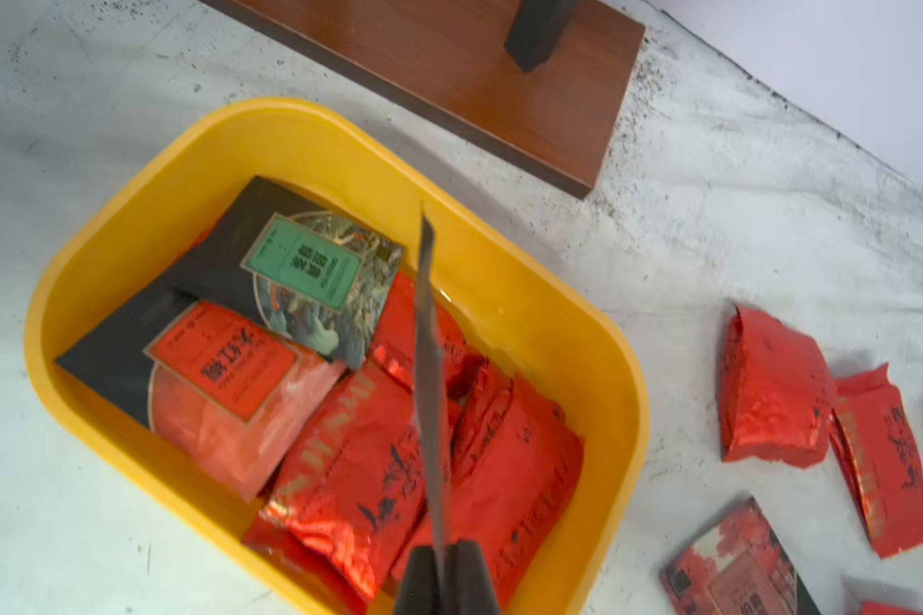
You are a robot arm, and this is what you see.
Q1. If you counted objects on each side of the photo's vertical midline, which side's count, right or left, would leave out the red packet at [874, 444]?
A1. left

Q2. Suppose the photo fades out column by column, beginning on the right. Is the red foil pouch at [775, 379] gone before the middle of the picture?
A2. yes

